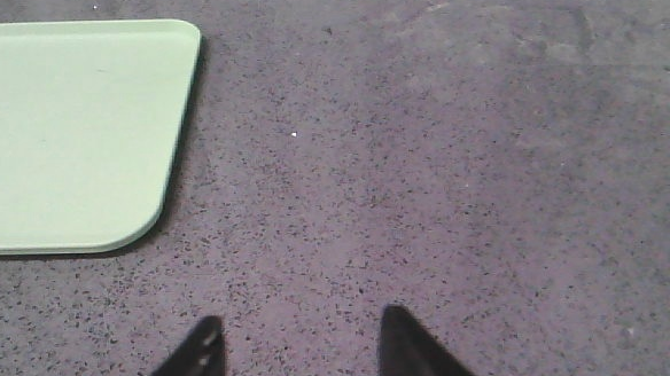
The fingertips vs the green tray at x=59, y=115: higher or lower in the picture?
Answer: Lower
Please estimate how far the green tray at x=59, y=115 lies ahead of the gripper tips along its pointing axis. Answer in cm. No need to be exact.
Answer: About 32 cm
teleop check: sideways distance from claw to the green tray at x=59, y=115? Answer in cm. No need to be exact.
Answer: 19 cm to the left
